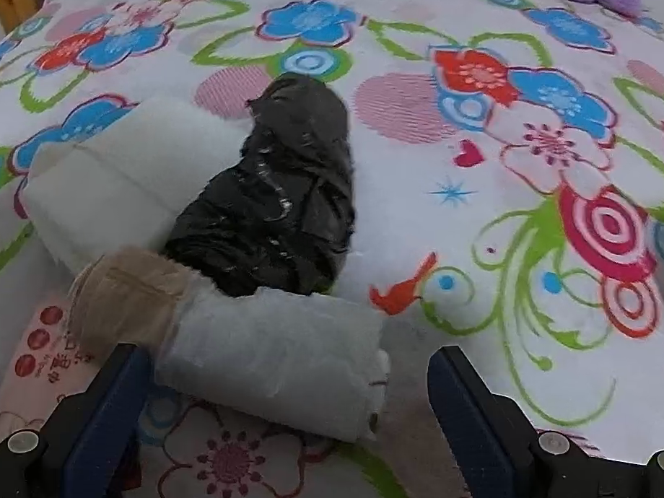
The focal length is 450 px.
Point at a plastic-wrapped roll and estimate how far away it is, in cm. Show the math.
Position in the image: (300, 361)
Endpoints: (176, 326), (386, 382)
Size in the image = sqrt((386 - 176)^2 + (382 - 326)^2) = 217 px
True size: about 5.5 cm
Distance from the camera = focal length * true size / size in the image = 450 * 5.5 / 217 = 11.4 cm
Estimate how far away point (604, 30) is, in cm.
28.6
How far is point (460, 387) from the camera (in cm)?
8.6
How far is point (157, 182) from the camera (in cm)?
15.2
